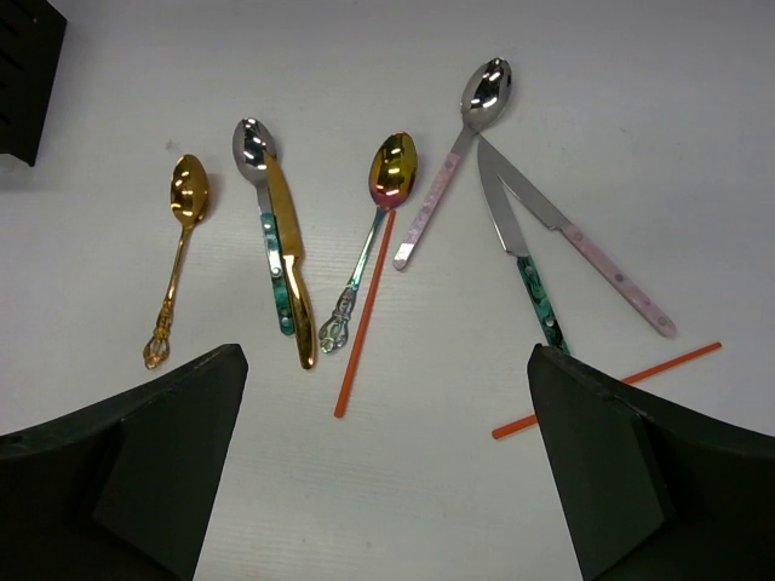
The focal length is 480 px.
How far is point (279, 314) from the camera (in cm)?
42.1
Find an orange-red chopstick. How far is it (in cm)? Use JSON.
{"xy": [662, 366], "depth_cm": 36.4}
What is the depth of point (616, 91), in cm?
42.3
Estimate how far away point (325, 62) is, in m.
0.482
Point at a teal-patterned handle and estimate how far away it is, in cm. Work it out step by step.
Location: (268, 218)
Endpoints: (267, 214), (288, 334)
Span in the image = sqrt((288 - 267)**2 + (334 - 214)**2) = 122 px
True span ~ 11.4 cm
Distance from the camera = focal length * true span / span in the image = 480 * 11.4 / 122 = 44.9 cm
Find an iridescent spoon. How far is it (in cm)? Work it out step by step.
Location: (394, 166)
Endpoints: (338, 348), (405, 133)
Span in the image = sqrt((405 - 338)**2 + (348 - 133)**2) = 225 px
True span ~ 19.4 cm
Distance from the camera = focal length * true span / span in the image = 480 * 19.4 / 225 = 41.4 cm
